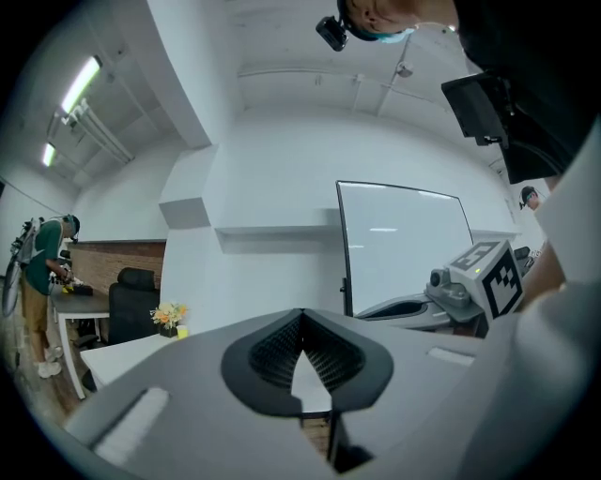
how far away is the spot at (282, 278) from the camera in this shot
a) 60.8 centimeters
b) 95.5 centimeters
b
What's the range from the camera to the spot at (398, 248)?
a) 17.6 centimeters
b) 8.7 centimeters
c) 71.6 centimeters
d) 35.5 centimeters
c
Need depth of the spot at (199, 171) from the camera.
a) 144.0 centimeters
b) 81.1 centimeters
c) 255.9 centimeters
b
